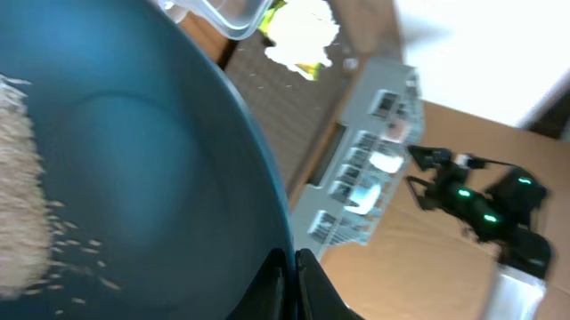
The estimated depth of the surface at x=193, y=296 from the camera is 13.7 centimetres.
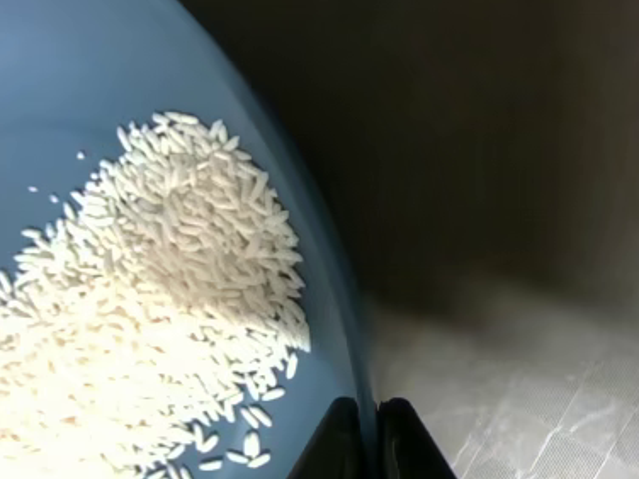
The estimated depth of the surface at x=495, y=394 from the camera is 12.3 centimetres.
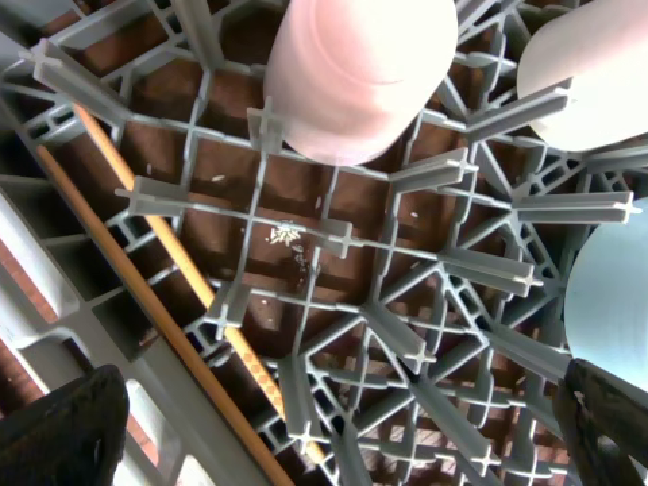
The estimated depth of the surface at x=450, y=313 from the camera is 25.2 centimetres.
